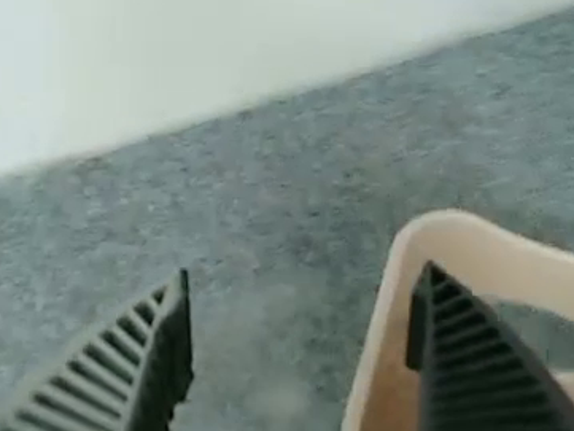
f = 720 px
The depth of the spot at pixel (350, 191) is 40.8 cm.
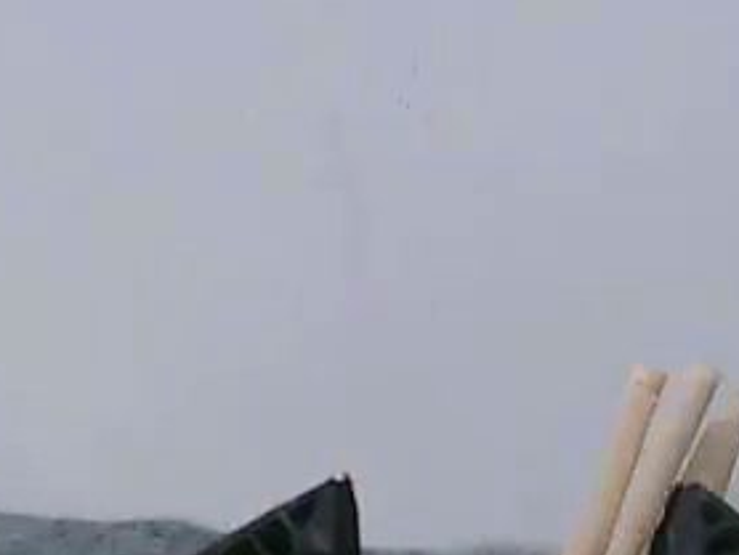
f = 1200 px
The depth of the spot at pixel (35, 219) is 46.4 cm.
